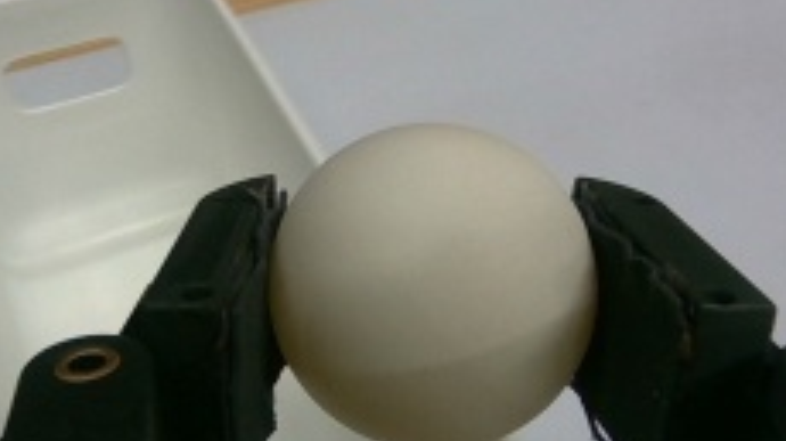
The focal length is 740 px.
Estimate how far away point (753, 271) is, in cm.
29.2
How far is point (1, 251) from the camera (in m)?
0.271
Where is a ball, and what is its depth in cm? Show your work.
Position in the image: (432, 268)
Opposite edges: (271, 287), (596, 287)
Span in the image = 596 − 271 = 325 px
Actual span ≈ 4.0 cm
Distance = focal length × actual span ÷ span in the image = 740 × 4.0 ÷ 325 = 9.1 cm
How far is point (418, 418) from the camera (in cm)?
8.6
